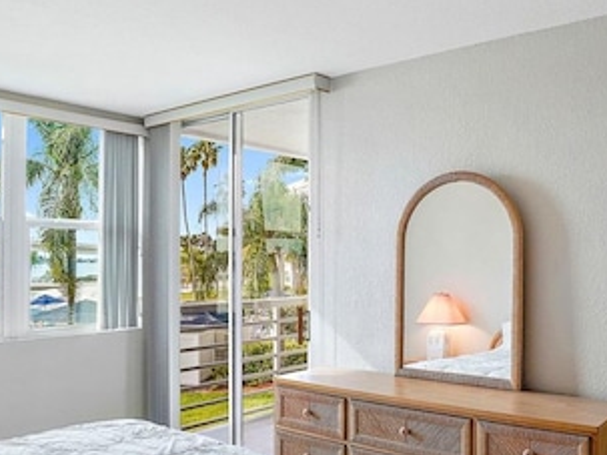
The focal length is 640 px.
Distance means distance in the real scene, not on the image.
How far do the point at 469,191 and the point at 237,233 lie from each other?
1.75m

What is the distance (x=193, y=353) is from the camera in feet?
15.7

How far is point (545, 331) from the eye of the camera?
2850mm

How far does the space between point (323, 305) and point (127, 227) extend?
1.74 meters

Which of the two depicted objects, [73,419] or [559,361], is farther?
[73,419]

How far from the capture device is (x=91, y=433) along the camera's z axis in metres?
2.56

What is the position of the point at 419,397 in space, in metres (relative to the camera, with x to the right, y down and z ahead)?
(0.52, 0.75, 2.76)

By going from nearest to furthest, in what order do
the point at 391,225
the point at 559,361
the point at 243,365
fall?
the point at 559,361
the point at 391,225
the point at 243,365

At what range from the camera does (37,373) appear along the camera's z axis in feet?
13.8

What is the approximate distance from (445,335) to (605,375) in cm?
78

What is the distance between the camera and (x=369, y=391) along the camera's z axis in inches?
114

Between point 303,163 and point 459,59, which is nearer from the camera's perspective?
point 459,59

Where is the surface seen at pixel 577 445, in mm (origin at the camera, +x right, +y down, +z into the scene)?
(1013, 806, 2239)

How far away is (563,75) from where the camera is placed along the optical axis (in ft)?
9.46

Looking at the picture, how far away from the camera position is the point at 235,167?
172 inches

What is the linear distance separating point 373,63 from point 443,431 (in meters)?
1.98

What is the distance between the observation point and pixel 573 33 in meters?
2.86

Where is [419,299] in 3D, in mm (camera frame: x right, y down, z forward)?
(608, 378, 3278)

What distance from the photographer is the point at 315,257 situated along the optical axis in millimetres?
3844

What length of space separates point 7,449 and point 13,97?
2.58 m

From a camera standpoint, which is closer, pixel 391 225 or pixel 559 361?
pixel 559 361

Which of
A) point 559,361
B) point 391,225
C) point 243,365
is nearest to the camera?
point 559,361

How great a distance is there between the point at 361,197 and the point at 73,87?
1.89 m
